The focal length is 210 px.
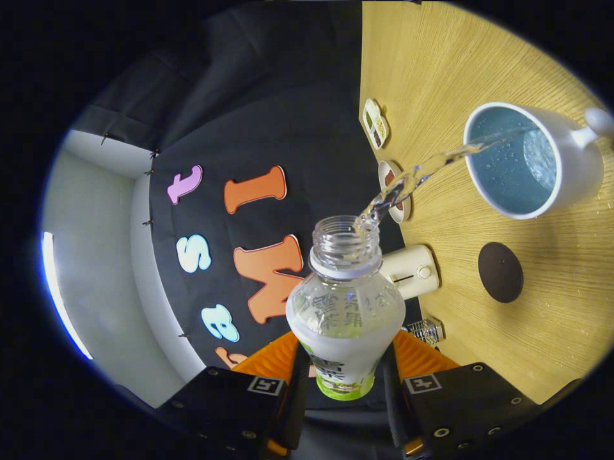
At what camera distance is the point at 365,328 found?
82mm

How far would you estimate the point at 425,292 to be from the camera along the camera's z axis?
0.388m

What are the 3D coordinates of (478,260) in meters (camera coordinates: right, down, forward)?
(0.254, 0.051, 0.234)

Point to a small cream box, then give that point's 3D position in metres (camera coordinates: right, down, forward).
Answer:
(414, 271), at (0.216, 0.099, 0.380)

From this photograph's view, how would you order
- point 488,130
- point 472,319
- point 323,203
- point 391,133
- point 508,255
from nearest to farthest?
1. point 488,130
2. point 508,255
3. point 472,319
4. point 391,133
5. point 323,203

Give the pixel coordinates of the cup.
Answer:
[535, 159]

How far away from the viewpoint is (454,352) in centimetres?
32.2

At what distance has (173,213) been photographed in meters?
1.004

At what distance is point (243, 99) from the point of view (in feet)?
3.167

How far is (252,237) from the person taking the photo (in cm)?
82.9

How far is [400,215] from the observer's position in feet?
1.796

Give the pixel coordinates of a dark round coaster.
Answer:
(500, 271)

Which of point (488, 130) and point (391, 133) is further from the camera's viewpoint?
point (391, 133)

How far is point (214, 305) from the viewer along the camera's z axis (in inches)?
34.06

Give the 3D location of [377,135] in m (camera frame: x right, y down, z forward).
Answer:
(0.192, -0.323, 0.530)

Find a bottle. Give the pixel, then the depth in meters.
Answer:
(345, 313), 0.085 meters

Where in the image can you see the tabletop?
(570, 268)

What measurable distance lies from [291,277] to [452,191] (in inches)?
24.71

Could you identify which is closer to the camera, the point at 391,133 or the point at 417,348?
the point at 417,348

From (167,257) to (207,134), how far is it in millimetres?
819

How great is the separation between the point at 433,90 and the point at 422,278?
0.416m

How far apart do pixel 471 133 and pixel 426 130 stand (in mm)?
271
